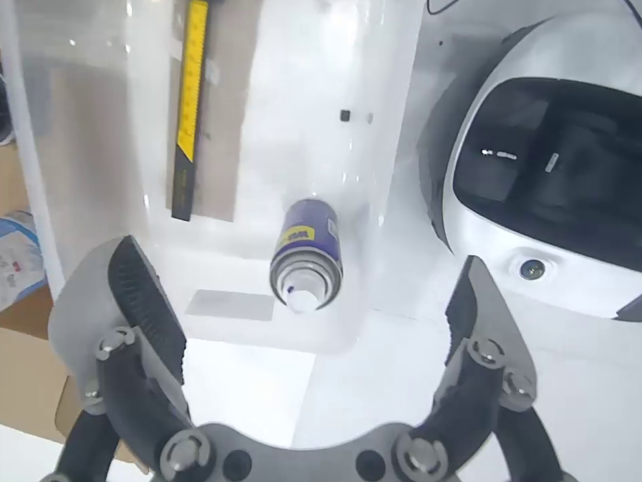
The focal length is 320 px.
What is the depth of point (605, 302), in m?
0.669
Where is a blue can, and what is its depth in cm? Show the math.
Location: (305, 274)
Endpoints: (273, 255), (340, 255)
Apparent size = 340 − 273 = 67 px
True size ≈ 4.0 cm
Distance from the camera = focal length × true size ÷ apparent size = 320 × 4.0 ÷ 67 = 19.1 cm
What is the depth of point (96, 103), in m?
0.213
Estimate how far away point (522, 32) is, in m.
0.643
